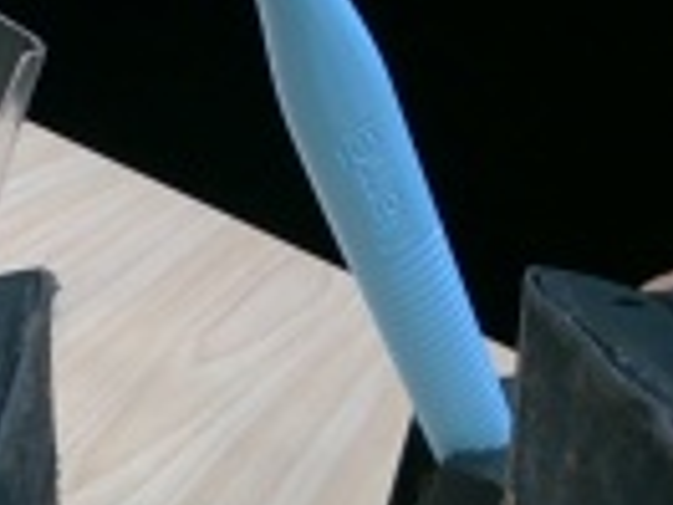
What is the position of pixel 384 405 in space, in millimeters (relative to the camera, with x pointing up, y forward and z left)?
(-59, 431, -17)

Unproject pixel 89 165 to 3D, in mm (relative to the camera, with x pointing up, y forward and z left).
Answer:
(42, 522, 119)

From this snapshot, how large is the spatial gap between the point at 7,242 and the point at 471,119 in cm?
53.8

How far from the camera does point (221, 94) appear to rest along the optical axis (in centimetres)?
100.7

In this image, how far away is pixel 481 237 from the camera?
93.0cm

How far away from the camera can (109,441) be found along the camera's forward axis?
13.83 inches

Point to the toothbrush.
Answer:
(344,124)

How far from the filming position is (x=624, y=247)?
2.906ft

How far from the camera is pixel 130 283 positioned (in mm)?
443

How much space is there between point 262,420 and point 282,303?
3.46 inches

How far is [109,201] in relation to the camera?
19.60 inches

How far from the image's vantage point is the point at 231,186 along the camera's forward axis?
1.025 meters

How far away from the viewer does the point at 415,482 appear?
172mm

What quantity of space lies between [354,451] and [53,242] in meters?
0.153
